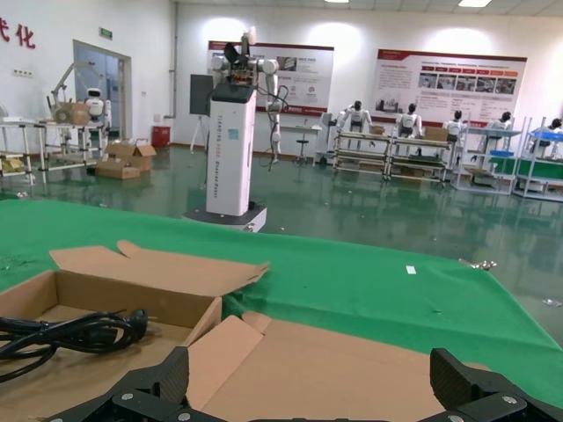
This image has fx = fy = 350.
Please determine how far apart the surface at (533, 199) and the surface at (369, 177) are.
About 2.49 m.
Pick the farther one: the surface at (386, 76) or the surface at (533, 199).
The surface at (386, 76).
Say whether the surface at (142, 331) is located less than 0.3 m from the camera that shot this. True or false?
False.
Is the surface at (26, 141) more remote from the camera than the surface at (380, 149)? True or false?
False.
Depth reading at the surface at (369, 177)?
About 5.90 m.
What's the camera depth reading for the surface at (321, 70)?
About 6.25 m.
